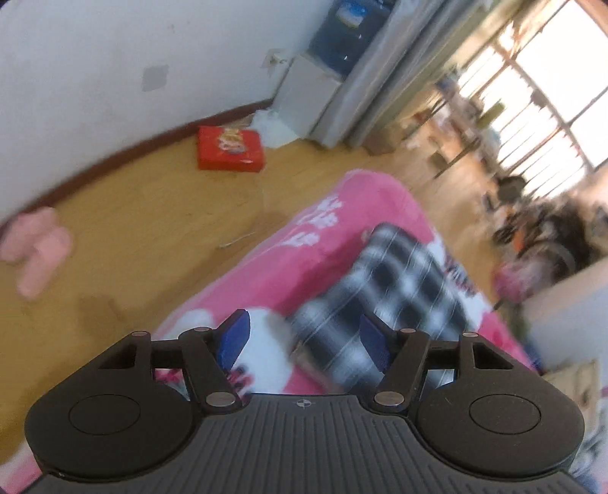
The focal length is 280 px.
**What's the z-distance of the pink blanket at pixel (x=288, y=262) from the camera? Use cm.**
The depth is 34.5cm.

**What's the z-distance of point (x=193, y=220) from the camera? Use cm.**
The depth is 82.2cm.

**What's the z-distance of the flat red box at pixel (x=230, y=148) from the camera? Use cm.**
The depth is 94.0cm.

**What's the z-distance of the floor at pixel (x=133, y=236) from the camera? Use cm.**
The depth is 71.4cm.

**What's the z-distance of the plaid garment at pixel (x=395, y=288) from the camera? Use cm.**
The depth is 29.5cm.

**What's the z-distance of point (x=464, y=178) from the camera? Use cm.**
The depth is 193.0cm.

